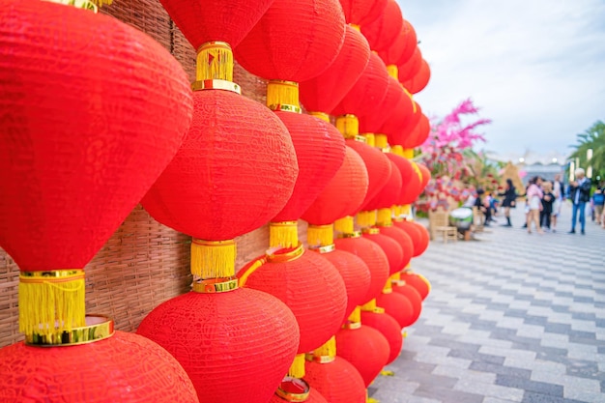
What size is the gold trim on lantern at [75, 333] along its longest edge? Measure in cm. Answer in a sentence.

Judging from the image, the gold trim on lantern at [75, 333] is about 15.7 cm long.

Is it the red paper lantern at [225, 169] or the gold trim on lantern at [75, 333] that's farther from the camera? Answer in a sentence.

Between the red paper lantern at [225, 169] and the gold trim on lantern at [75, 333], the one lying at greater depth is the red paper lantern.

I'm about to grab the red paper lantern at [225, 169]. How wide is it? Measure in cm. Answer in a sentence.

The width of the red paper lantern at [225, 169] is 33.1 cm.

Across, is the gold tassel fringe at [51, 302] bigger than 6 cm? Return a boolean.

true

